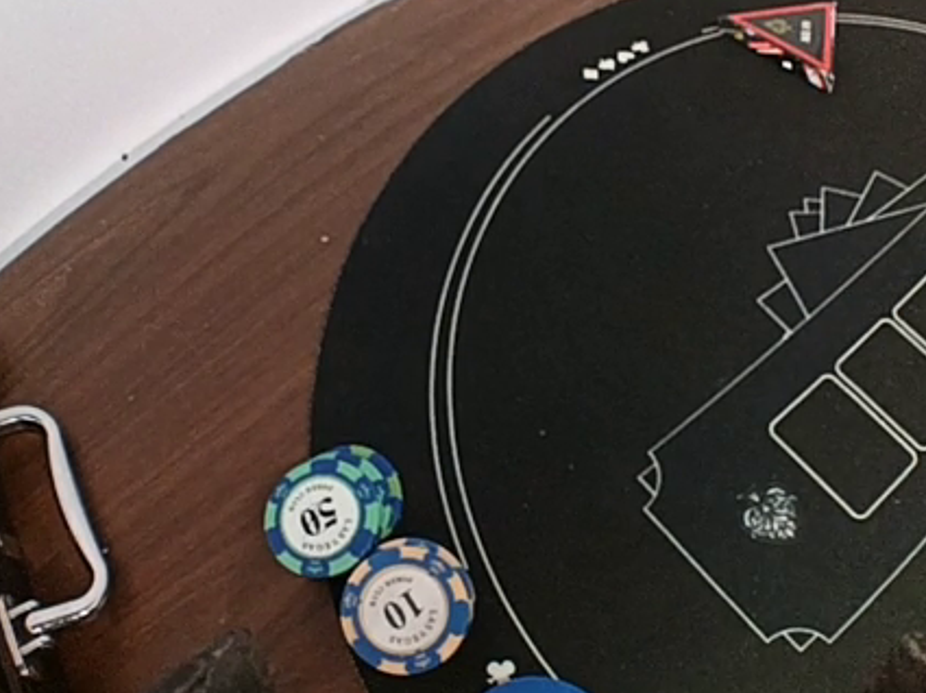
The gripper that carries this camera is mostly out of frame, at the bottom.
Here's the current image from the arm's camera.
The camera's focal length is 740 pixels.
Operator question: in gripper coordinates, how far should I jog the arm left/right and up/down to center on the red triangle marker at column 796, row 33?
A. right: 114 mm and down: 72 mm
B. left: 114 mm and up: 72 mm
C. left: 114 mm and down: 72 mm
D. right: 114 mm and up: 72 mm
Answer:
D.
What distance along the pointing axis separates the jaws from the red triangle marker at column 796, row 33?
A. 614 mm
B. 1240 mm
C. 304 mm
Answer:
C.
